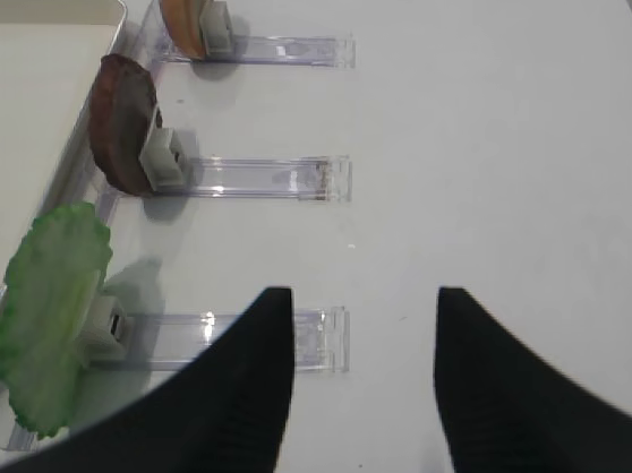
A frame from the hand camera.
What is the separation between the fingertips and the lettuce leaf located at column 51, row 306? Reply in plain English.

The distance from the fingertips to the lettuce leaf located at column 51, row 306 is 20.8 centimetres.

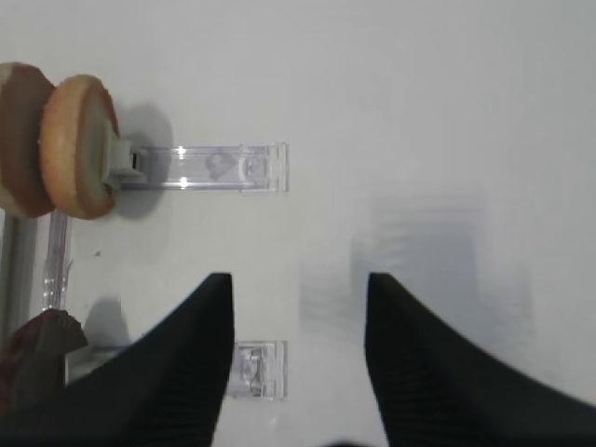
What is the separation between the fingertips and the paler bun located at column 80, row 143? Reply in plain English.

The distance from the fingertips to the paler bun located at column 80, row 143 is 20.0 centimetres.

